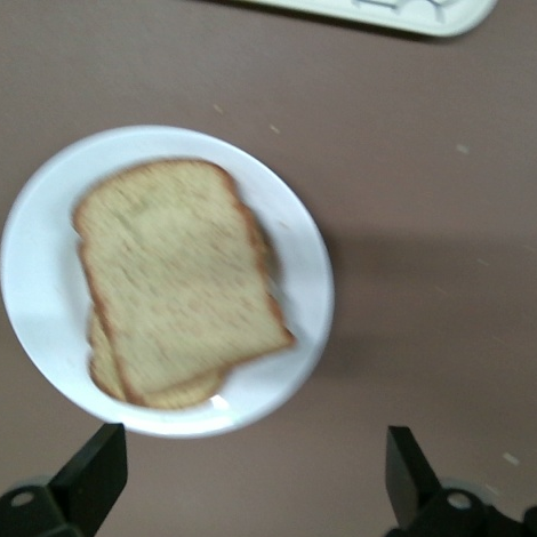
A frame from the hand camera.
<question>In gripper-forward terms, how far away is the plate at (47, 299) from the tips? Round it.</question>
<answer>Still 0.15 meters.</answer>
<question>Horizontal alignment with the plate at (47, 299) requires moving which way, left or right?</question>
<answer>From what I can see, left.</answer>
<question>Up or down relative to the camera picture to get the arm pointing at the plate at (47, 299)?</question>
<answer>Up, as the camera sees it.</answer>
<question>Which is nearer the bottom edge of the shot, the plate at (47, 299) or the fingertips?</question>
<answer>The fingertips are closer to the bottom edge than the plate at (47, 299).</answer>
